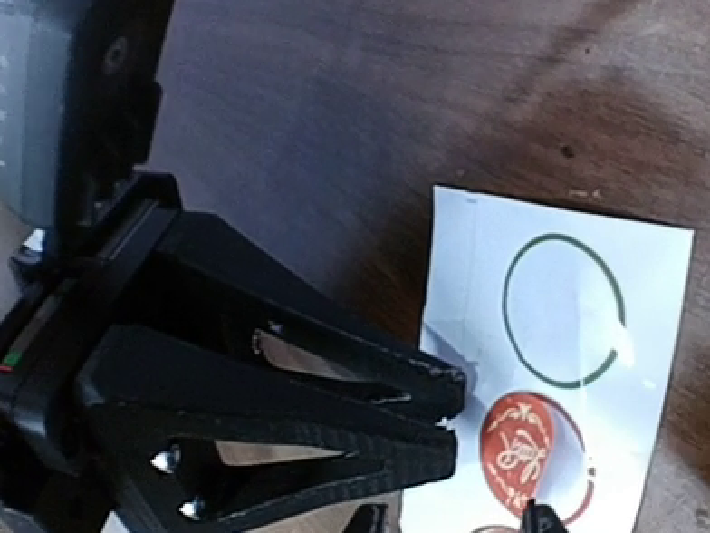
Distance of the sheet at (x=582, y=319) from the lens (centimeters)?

The depth is 11.9 cm.

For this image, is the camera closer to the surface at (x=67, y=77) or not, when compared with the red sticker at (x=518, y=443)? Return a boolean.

true

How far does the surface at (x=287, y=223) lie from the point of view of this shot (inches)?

About 8.3 in from the camera.

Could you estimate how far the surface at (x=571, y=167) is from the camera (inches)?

4.7 in from the camera.

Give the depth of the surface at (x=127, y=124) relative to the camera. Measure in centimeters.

Its depth is about 10.9 cm.

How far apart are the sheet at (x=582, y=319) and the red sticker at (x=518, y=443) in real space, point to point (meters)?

Just about 0.035 m.

